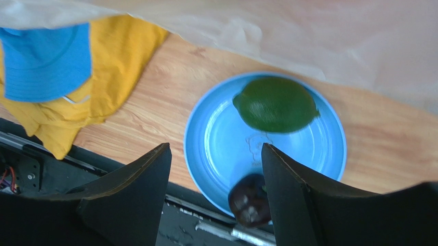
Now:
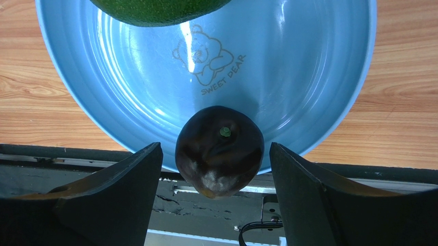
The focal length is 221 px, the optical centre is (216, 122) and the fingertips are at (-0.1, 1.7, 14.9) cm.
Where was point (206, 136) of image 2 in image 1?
[255, 187]
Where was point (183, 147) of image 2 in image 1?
[240, 189]
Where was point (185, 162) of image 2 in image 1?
[239, 197]
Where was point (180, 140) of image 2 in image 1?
[238, 185]
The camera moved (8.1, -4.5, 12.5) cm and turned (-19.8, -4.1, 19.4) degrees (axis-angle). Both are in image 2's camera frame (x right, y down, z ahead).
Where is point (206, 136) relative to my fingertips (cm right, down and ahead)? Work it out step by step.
Same point in image 1: (255, 187)
Lens distortion: small
Corrected for the turn = (255, 187) rotated by (19.8, 4.1, -19.4) degrees = (277, 92)
Shift in x = 277 - 206 = 71 px
Pixels from centre = 277 - 216 = 61 px
Depth = (focal length * move right - pixels from centre * move ahead) / shift = (221 * 8.1 - 61 * 12.5) / 71 = (1790.1 - 762.5) / 71 = 1027.6 / 71 = 14.5 cm
Right of the camera = (x - centre x) * depth / focal length = (206 - 216) * 14.5 / 221 = -0.7 cm
Down from the camera = (y - centre y) * depth / focal length = (136 - 122) * 14.5 / 221 = 0.9 cm
From the fingertips = (right, down, depth) - fingertips = (-0.7, 0.9, 14.5) - (-0.1, 1.7, 14.9) = (-0.6, -0.8, -0.4) cm
Between the fingers? yes
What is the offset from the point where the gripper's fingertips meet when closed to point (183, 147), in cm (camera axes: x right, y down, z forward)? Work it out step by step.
Same point in image 1: (240, 189)
Lens distortion: small
Corrected for the turn = (240, 189) rotated by (19.8, 4.1, -19.4) degrees = (263, 98)
Shift in x = 263 - 183 = 80 px
Pixels from centre = 263 - 216 = 47 px
Depth = (focal length * move right - pixels from centre * move ahead) / shift = (221 * 8.1 - 47 * 12.5) / 80 = (1790.1 - 587.5) / 80 = 1202.6 / 80 = 15.0 cm
Right of the camera = (x - centre x) * depth / focal length = (183 - 216) * 15.0 / 221 = -2.2 cm
Down from the camera = (y - centre y) * depth / focal length = (147 - 122) * 15.0 / 221 = 1.7 cm
From the fingertips = (right, down, depth) - fingertips = (-2.2, 1.7, 15.0) - (-0.1, 1.7, 14.9) = (-2.1, 0.0, 0.1) cm
Between the fingers? maybe
